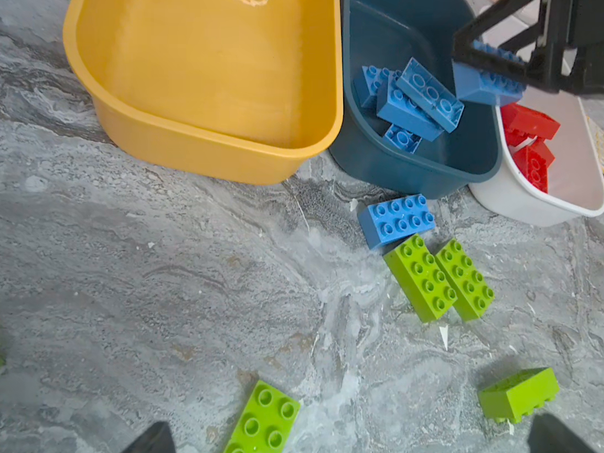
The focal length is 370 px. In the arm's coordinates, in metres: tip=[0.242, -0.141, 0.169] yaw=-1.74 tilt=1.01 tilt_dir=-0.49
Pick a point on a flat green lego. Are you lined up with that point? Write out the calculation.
Flat green lego: pixel (251, 452)
Spot straight below the gripper: (232, 434)
Error right in the image ~ 0.012 m
Error up in the image ~ -0.009 m
Image right, in the arm's axes = (cos(yaw), sin(yaw)) = (cos(-1.74), sin(-1.74)) = (-0.168, -0.986)
Image up, in the arm's axes = (-sin(yaw), cos(yaw)) = (0.986, -0.168)
Move = error right * image right + error up * image up = 0.012 * (-0.168, -0.986) + (-0.009) * (0.986, -0.168) = (-0.011, -0.010) m
Goal = tip + move = (0.242, -0.141) + (-0.011, -0.010) = (0.231, -0.151) m
Distance to move = sqrt((-0.011)**2 + (-0.010)**2) = 0.015 m
Lined up (within 0.02 m)? 0.015 < 0.02, so yes
